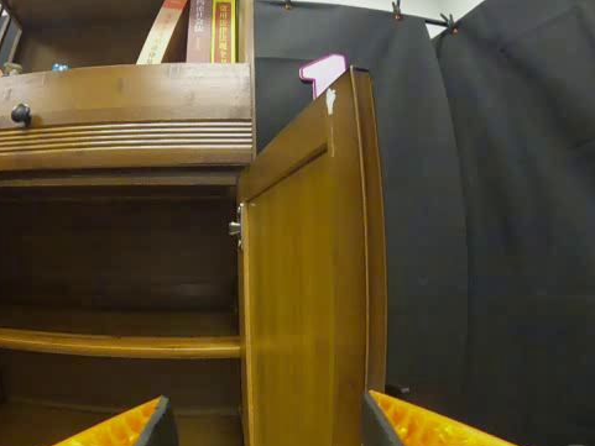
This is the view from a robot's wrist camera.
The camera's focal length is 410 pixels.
Q1. What's the z-distance of the point at (131, 403) from the camera?
A1. roughly 71.5 cm

Q2. what's the real distance the point at (152, 213) to the point at (139, 37)
A2. roughly 50.2 cm

Q3. Find the depth of the point at (139, 37).
A3. roughly 80.8 cm

Q4. Range to the point at (87, 4)?
A4. roughly 71.6 cm

Q5. What's the distance from my viewpoint to the point at (285, 182)?
A5. roughly 30.1 cm

